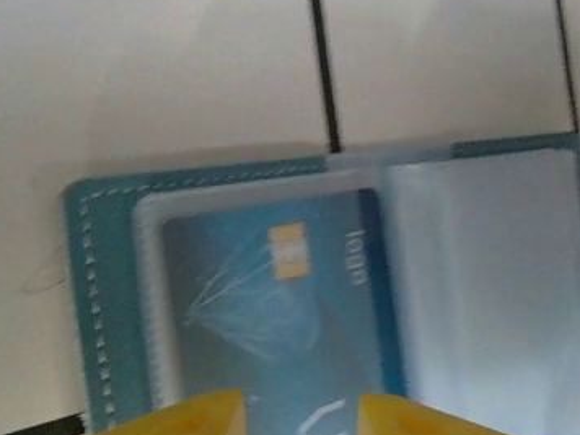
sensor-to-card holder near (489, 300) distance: 17 centimeters
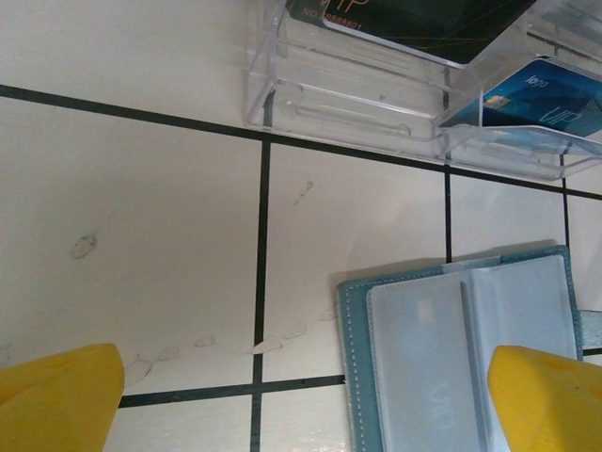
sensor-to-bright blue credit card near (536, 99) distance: 17 centimeters
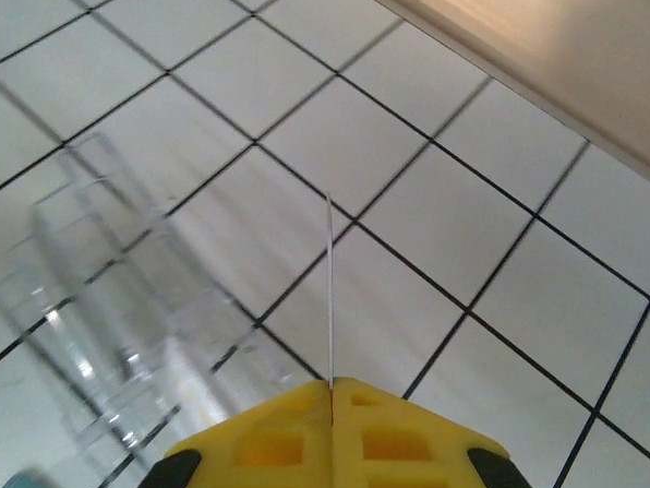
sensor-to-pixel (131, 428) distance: 24 centimeters
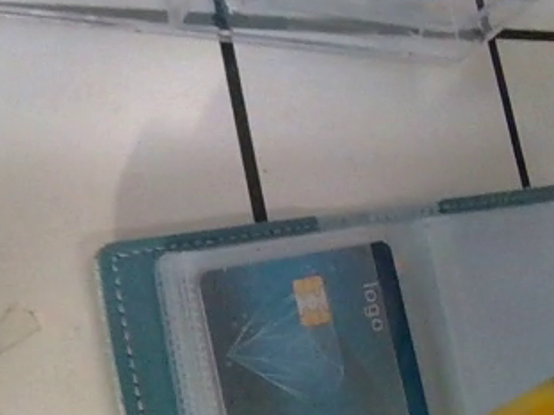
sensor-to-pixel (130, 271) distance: 15 centimeters
